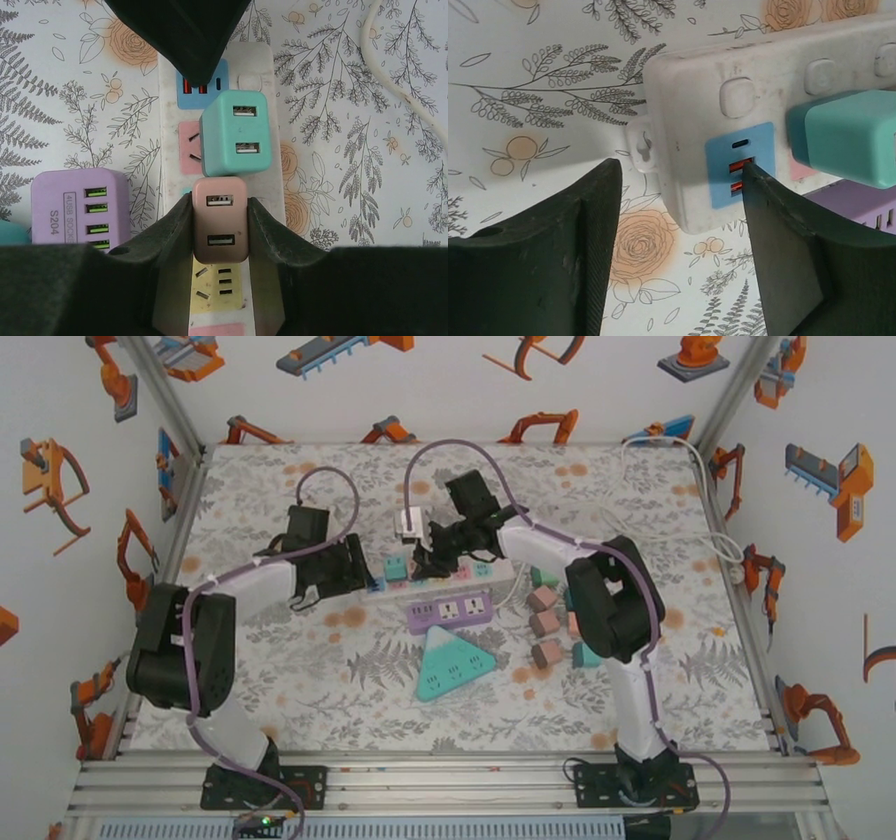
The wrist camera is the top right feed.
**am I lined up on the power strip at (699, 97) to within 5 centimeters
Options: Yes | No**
Yes

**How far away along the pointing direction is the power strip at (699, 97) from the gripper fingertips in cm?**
1.2 centimeters

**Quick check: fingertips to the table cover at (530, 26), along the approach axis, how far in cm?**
3.1 centimeters

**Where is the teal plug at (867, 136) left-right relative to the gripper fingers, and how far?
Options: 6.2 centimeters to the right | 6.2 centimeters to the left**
6.2 centimeters to the right

